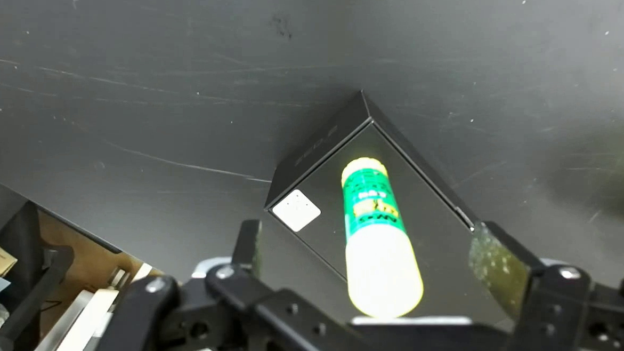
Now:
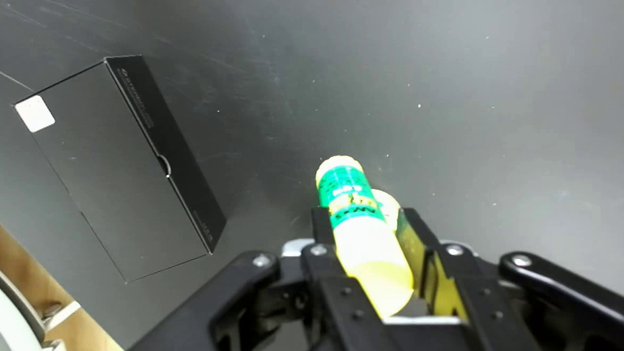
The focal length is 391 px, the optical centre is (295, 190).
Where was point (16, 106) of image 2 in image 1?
[273, 210]
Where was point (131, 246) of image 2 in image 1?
hidden
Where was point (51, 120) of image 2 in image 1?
[317, 212]
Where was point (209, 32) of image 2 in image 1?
[444, 26]
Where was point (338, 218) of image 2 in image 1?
moved
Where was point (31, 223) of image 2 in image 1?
hidden
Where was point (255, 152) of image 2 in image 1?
[529, 153]
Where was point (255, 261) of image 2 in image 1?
on the gripper
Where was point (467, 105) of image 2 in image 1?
out of view
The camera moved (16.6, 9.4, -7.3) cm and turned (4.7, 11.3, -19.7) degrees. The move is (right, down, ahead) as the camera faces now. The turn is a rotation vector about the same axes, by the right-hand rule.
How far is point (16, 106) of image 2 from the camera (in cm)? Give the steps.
In image 1: (273, 210)
Lens distortion: small
Without the rotation = (273, 210) rotated by (-4.7, -11.3, 19.7) degrees = (183, 221)
Shift in x = 183 − 16 = 167 px
Pixels from centre = 183 − 295 = -112 px
Depth = (focal length × move right − pixels from centre × move ahead) / shift = (391 × 16.6 − (-112) × (-7.3)) / 167 = (6490.6 − 817.6) / 167 = 5673 / 167 = 34.0 cm
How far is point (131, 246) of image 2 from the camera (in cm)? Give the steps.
In image 1: hidden, so can't triangulate
Depth by eye ≈ 38.6 cm
